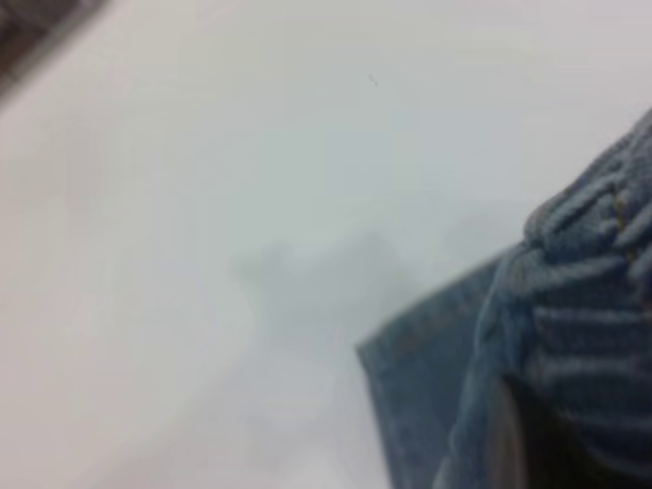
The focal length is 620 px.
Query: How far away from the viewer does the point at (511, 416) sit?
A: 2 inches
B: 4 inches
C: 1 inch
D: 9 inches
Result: B: 4 inches
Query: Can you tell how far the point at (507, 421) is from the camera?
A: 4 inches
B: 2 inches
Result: A: 4 inches
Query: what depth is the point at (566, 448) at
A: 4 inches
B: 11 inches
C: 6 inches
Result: A: 4 inches
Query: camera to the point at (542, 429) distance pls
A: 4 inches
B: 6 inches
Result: A: 4 inches
